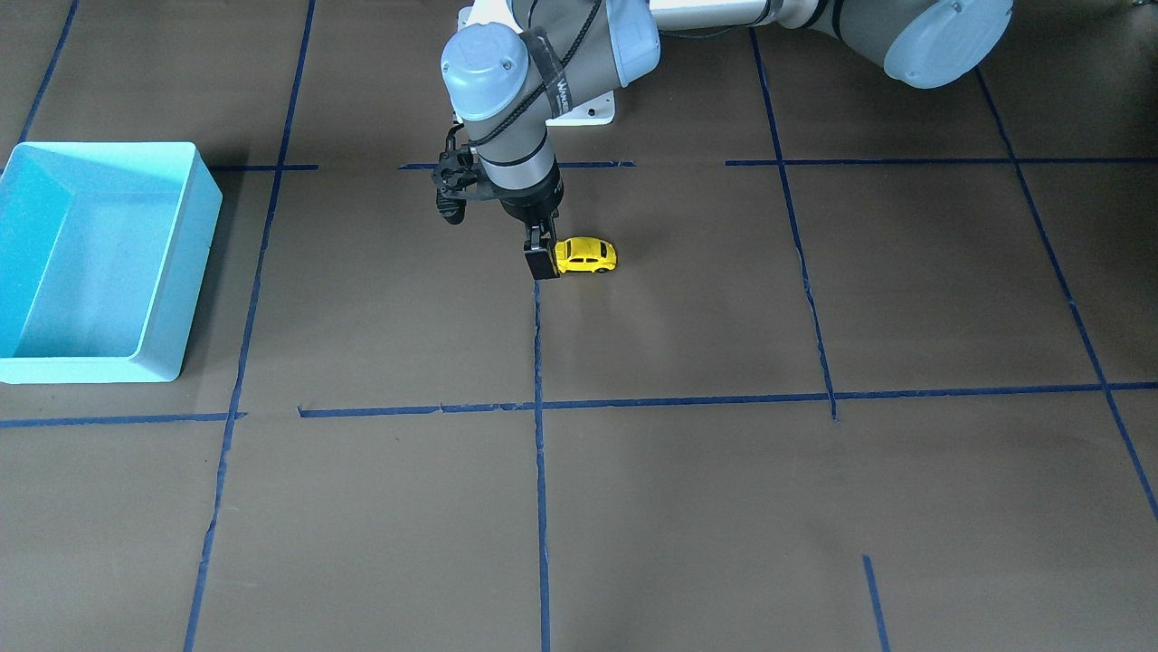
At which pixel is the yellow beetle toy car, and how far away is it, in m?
(572, 254), 0.894 m
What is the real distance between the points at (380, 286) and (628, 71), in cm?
49.1
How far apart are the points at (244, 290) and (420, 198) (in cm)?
28.1
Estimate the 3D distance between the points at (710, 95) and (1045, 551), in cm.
82.0
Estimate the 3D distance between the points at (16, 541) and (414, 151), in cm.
71.8
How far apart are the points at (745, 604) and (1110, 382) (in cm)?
62.4
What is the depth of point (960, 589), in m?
0.761
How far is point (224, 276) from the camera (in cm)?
89.0
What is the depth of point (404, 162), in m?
0.984
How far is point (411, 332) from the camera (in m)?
0.872
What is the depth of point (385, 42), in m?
1.083
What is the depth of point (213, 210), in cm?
90.4
